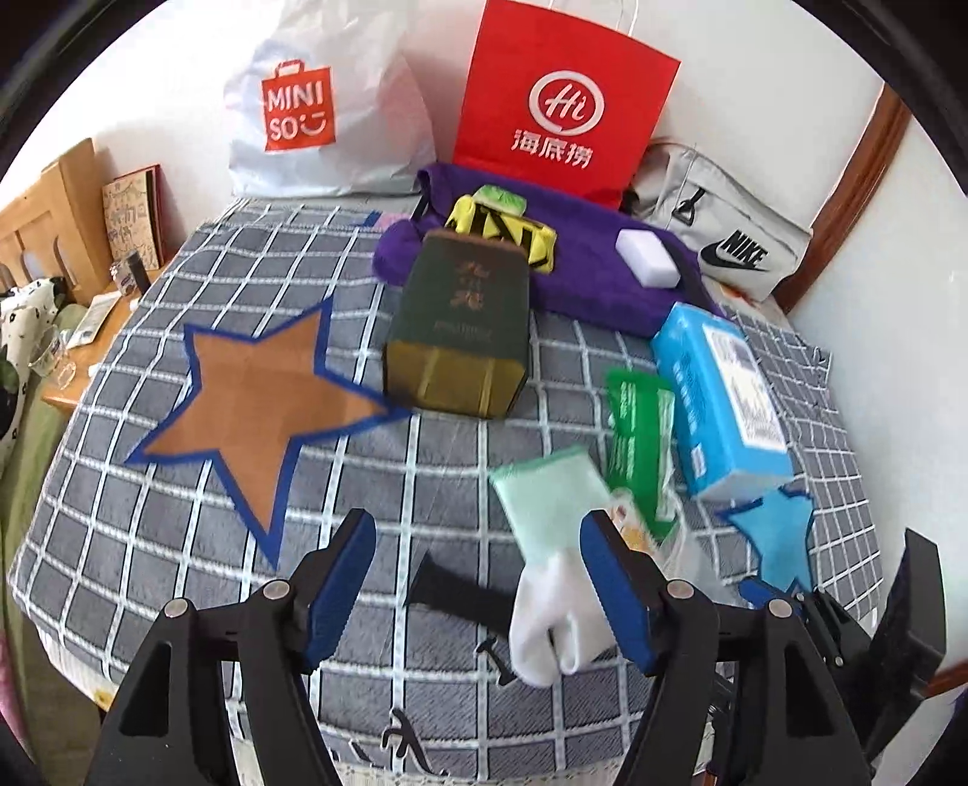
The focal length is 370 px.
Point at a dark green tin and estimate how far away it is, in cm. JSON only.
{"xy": [460, 327], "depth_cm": 19.6}
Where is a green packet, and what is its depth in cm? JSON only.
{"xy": [639, 442], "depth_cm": 23.7}
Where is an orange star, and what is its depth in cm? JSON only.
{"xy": [255, 393], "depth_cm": 21.4}
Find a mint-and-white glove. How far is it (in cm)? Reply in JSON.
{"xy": [548, 545], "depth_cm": 19.4}
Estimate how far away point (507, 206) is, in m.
0.359
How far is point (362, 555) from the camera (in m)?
0.097
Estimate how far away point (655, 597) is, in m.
0.071
